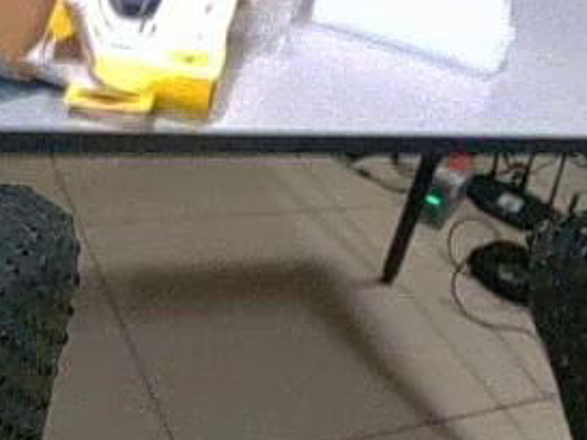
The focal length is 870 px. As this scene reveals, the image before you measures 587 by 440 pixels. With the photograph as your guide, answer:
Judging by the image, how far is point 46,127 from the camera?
0.398m

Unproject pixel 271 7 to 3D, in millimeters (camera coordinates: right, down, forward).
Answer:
(-14, -136, 549)

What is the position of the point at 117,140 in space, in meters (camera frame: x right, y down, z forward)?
(-0.086, -0.039, 0.417)

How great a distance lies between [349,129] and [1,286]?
0.405 metres

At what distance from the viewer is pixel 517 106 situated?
55.8 cm

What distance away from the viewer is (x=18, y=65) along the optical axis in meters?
0.407

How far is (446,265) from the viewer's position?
63.05 inches

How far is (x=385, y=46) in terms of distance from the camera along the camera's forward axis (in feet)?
1.929

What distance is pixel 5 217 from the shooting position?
0.091m

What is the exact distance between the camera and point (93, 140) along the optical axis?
41.2 centimetres

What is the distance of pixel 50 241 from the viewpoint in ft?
0.308

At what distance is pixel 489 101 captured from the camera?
55.3cm

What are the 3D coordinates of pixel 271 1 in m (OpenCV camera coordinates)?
(-0.014, -0.140, 0.549)
